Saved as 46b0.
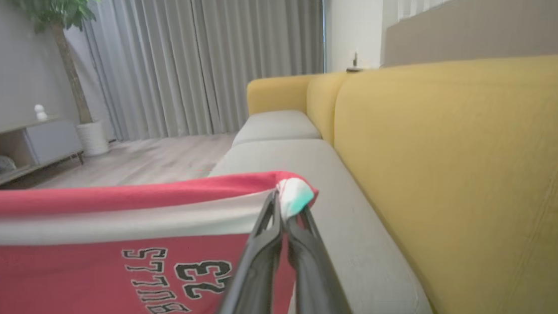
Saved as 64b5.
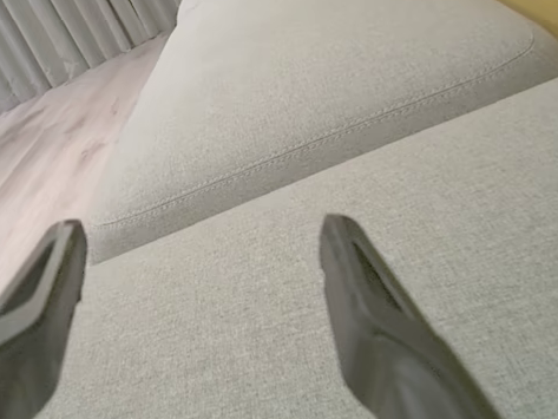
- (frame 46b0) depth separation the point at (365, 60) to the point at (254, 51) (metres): 1.5
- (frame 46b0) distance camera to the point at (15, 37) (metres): 2.2
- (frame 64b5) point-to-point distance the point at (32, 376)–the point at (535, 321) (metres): 0.2
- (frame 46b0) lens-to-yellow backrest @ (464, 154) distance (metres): 0.4
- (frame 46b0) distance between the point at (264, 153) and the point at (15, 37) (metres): 2.8
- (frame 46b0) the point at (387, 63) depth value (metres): 1.4
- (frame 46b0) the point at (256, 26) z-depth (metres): 3.2
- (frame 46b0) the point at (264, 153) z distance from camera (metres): 1.1
